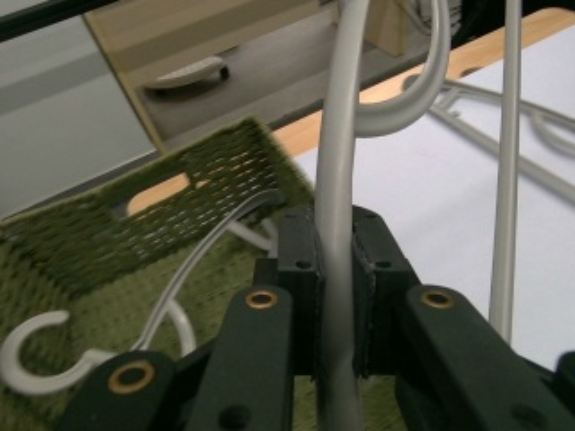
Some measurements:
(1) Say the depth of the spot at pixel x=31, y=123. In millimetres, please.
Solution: The spot at pixel x=31, y=123 sits about 1249 mm away.
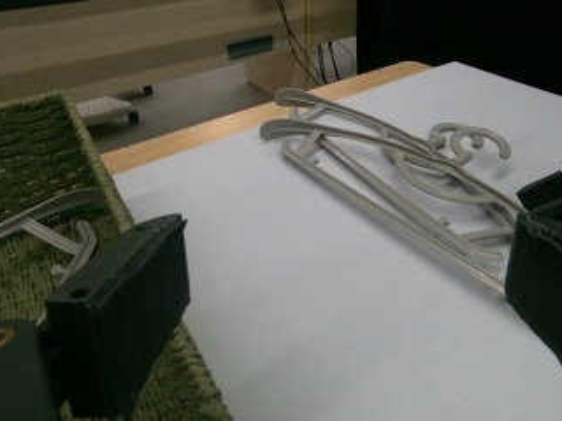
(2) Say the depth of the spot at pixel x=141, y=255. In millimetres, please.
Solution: The spot at pixel x=141, y=255 sits about 80 mm away.
